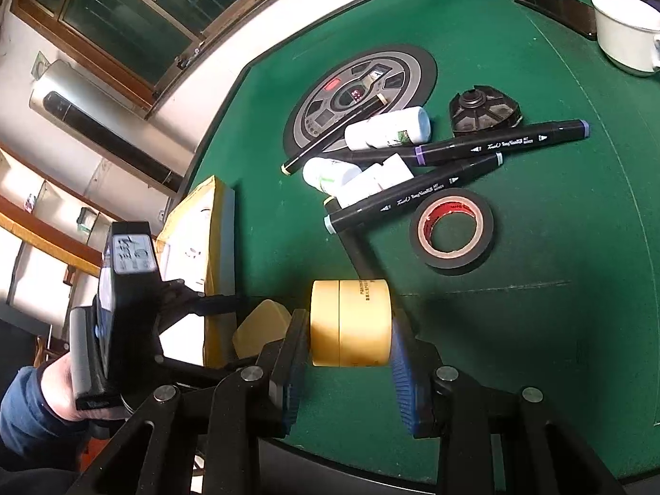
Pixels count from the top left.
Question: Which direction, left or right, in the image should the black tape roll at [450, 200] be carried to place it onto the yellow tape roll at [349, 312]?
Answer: left

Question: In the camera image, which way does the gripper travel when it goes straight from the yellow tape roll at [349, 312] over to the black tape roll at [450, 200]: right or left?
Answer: right

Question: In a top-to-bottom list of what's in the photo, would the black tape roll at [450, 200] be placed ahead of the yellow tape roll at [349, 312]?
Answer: yes

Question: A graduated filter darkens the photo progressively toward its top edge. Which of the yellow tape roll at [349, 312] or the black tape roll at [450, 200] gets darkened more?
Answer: the black tape roll

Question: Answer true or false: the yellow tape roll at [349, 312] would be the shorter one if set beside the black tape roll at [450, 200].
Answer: true

